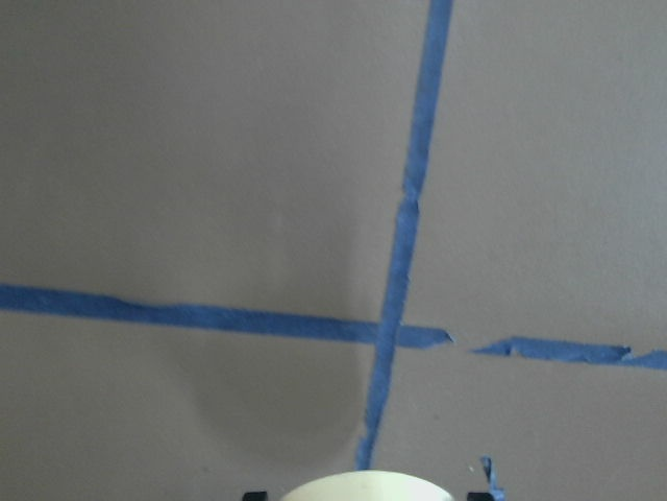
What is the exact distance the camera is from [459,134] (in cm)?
20.8

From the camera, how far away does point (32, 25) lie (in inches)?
6.72

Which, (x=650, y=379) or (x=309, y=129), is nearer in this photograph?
(x=309, y=129)

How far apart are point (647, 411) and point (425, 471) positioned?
4.77 inches

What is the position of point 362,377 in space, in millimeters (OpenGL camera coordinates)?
(12, -54, -211)

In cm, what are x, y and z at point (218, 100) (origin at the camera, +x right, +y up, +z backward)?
(-4.4, 5.9, -18.6)

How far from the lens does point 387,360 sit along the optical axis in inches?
8.37

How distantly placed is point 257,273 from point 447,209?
0.282 feet

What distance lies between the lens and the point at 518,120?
213 mm

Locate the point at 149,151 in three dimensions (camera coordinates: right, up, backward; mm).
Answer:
(-70, 38, -183)

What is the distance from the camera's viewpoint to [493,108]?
210 mm

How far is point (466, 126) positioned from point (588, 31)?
0.238ft

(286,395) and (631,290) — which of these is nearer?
(286,395)

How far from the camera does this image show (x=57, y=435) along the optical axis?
18.8cm

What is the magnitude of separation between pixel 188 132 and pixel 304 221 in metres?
0.057

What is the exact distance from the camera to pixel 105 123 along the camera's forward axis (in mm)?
179

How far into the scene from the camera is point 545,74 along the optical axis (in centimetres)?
21.4

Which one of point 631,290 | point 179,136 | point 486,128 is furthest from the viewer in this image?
point 631,290

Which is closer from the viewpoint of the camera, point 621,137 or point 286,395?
point 286,395

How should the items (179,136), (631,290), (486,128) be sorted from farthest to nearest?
(631,290) → (486,128) → (179,136)

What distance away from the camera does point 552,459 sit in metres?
0.237

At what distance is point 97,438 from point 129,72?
142 mm
